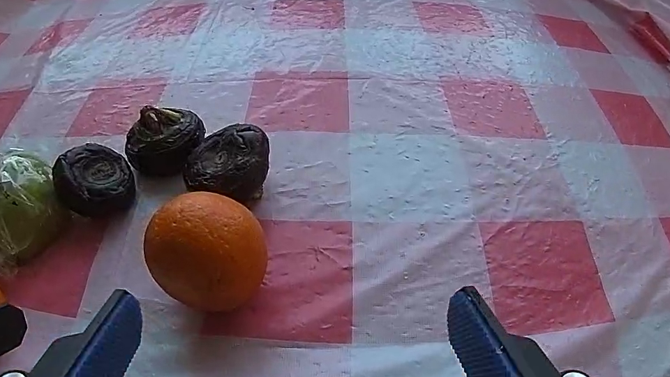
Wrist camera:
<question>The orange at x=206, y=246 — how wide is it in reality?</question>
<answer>4.3 cm.</answer>
